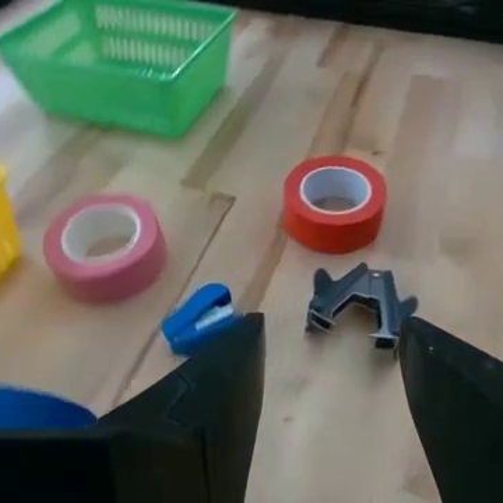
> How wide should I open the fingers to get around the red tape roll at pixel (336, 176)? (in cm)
5.7
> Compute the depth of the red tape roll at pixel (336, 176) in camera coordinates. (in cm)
28.1
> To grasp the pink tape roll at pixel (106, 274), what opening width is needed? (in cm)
5.7
